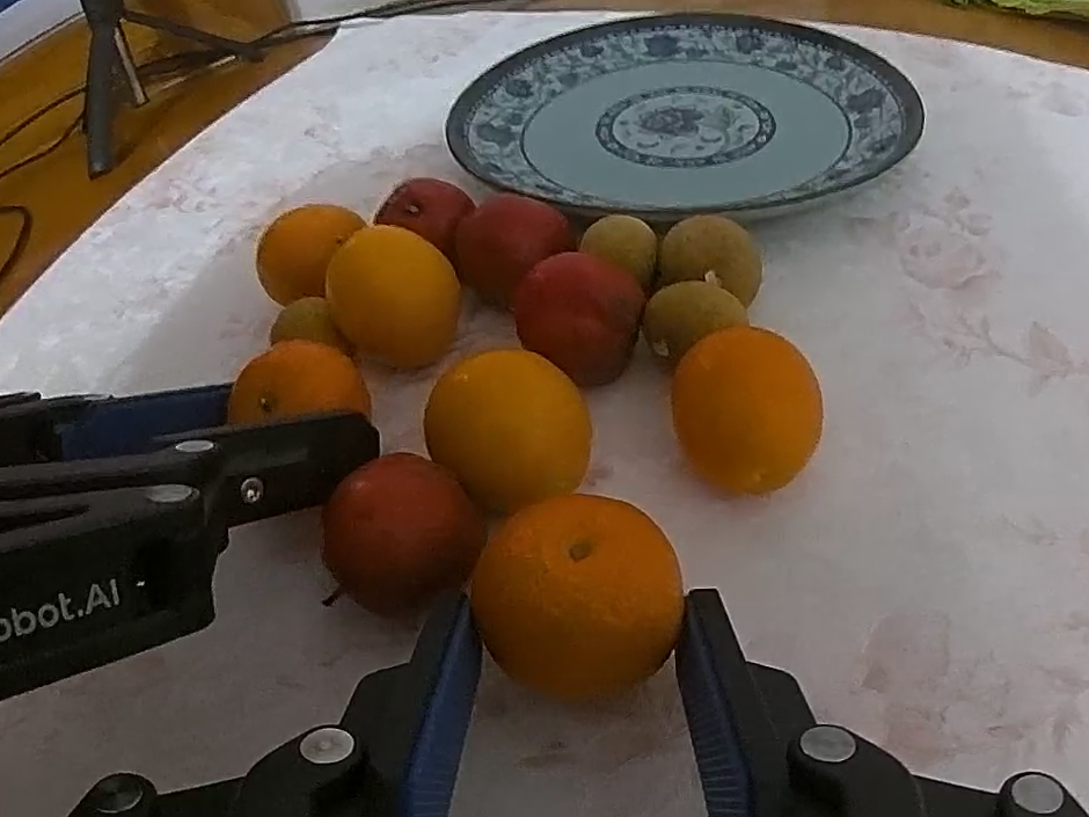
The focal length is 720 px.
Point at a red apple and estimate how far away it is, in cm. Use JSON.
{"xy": [577, 305], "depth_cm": 16.2}
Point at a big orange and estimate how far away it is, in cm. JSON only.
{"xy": [577, 588], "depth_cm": 10.6}
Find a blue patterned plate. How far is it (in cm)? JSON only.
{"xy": [660, 116], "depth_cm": 25.8}
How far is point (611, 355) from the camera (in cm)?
16.5
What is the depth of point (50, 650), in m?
0.063
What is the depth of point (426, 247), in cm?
17.8
